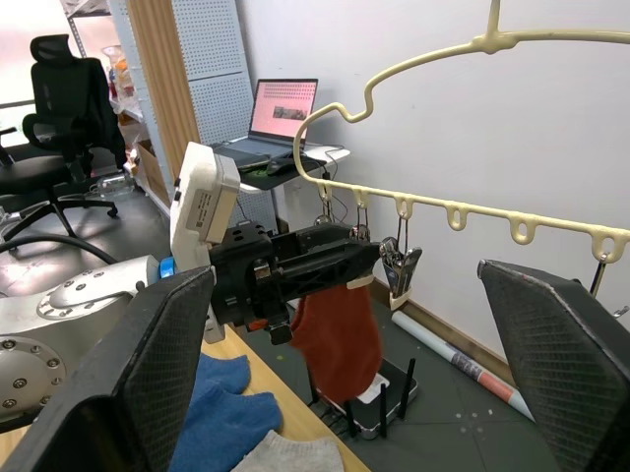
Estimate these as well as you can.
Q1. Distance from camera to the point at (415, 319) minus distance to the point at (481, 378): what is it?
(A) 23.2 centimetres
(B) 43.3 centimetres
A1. (A)

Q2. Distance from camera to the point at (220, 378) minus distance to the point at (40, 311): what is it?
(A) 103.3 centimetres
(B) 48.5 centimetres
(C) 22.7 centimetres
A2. (C)

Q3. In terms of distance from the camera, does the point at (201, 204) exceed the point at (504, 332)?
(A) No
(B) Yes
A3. (B)

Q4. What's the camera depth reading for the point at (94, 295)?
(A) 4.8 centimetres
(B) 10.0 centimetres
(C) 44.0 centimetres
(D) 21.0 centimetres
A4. (D)

